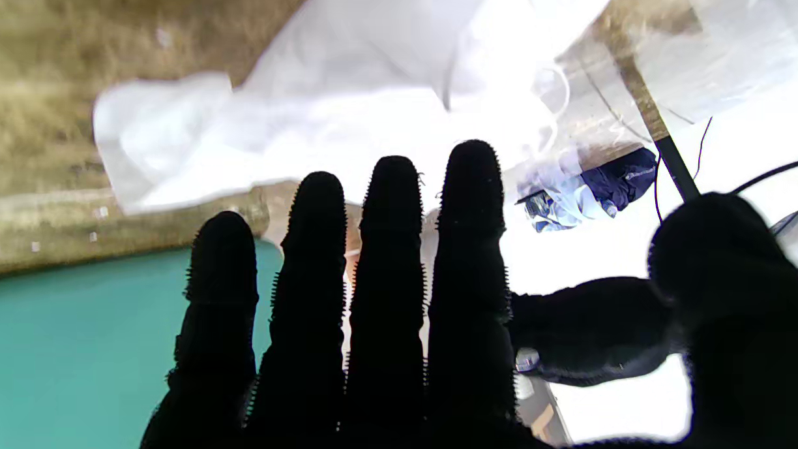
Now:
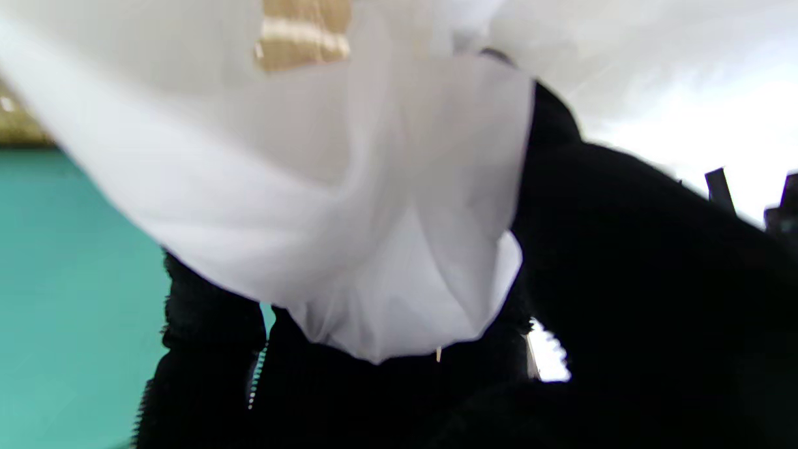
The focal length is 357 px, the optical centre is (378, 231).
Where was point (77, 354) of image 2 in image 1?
[94, 441]
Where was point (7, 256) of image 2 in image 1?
[35, 365]
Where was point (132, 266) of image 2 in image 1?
[136, 358]
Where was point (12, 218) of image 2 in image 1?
[38, 332]
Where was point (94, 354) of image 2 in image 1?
[107, 439]
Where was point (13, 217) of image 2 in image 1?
[39, 331]
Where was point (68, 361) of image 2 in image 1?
[87, 448]
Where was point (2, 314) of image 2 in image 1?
[33, 414]
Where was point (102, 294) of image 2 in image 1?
[112, 386]
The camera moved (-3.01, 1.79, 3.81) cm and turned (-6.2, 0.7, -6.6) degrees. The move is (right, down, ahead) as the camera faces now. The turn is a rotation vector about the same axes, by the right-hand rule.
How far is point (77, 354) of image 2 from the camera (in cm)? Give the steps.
In image 1: (94, 441)
Lens distortion: small
With the camera's turn undone = (94, 441) rotated by (6.2, -0.7, 6.6) degrees = (82, 362)
Shift in y = 362 - 354 = 8 px, too small to triangulate
Depth ≈ 15.3 cm
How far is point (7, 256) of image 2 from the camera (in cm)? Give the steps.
In image 1: (35, 365)
Lens distortion: small
With the camera's turn undone = (35, 365) rotated by (6.2, -0.7, 6.6) degrees = (26, 285)
Shift in y = 285 - 256 = 29 px
Pixels from centre = 285 - 231 = 54 px
Depth = (focal length · move down - pixels from centre · move ahead) / shift = (357 · 1.79 - 54 · 3.81) / 29 = (639.03 - 205.74) / 29 = 433.29 / 29 = 14.9 cm
